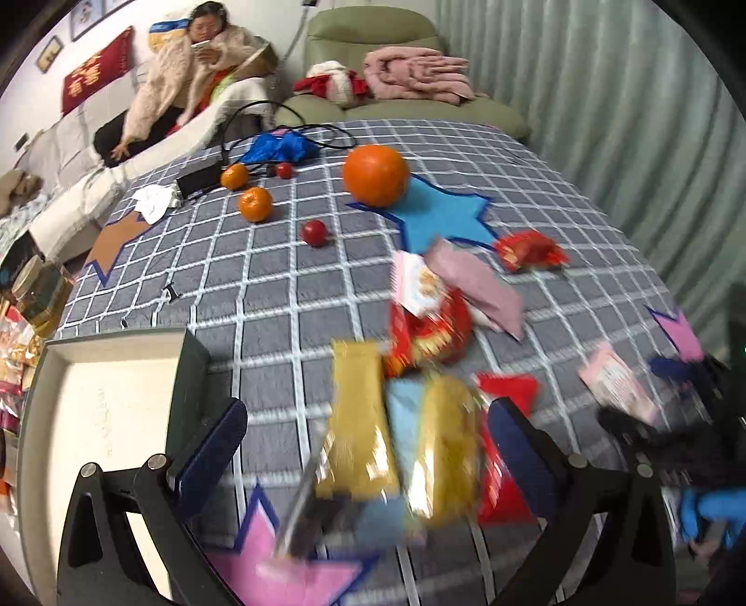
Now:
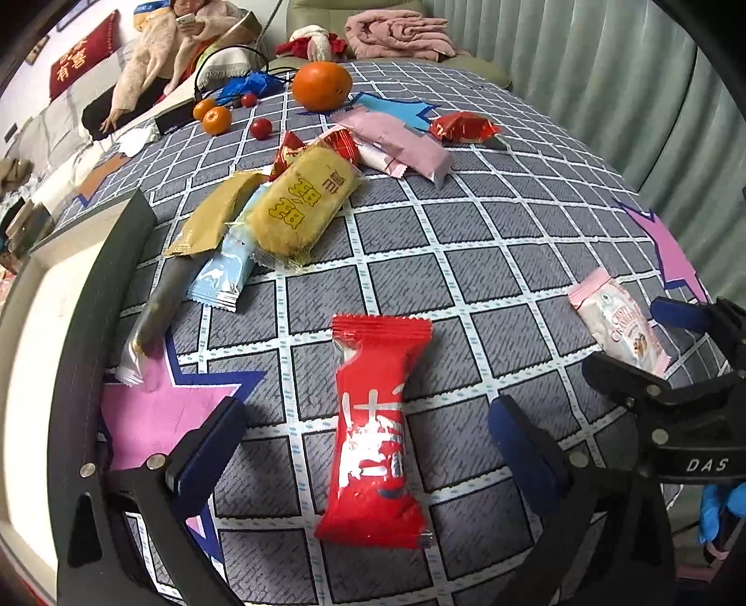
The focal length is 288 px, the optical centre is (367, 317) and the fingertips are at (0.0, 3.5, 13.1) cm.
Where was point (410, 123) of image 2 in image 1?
[475, 236]
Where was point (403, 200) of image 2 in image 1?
[487, 368]
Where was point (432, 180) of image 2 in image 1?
[517, 341]
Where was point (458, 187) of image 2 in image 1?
[530, 344]
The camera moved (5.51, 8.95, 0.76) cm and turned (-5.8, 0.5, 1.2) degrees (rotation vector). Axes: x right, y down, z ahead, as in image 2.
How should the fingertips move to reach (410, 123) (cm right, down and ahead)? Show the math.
Match in image 1: (475, 236)
Lens distortion: too large to triangulate
Depth by eye ≈ 24.0 cm
Right of the camera ≈ 4.4 cm
Down from the camera ≈ -19.7 cm
Offset = (right, down, depth) − fingertips = (4.4, -19.7, 24.0) − (0.0, 3.5, 13.1) = (4.4, -23.2, 10.9) cm
Between the fingers? no
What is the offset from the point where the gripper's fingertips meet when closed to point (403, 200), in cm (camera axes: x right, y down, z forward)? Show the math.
Match in image 1: (487, 368)
Lens distortion: too large to triangulate
Depth by eye ≈ 17.1 cm
Right of the camera ≈ 2.3 cm
Down from the camera ≈ -7.5 cm
Offset = (right, down, depth) − fingertips = (2.3, -7.5, 17.1) − (0.0, 3.5, 13.1) = (2.3, -11.0, 4.0) cm
Between the fingers? no
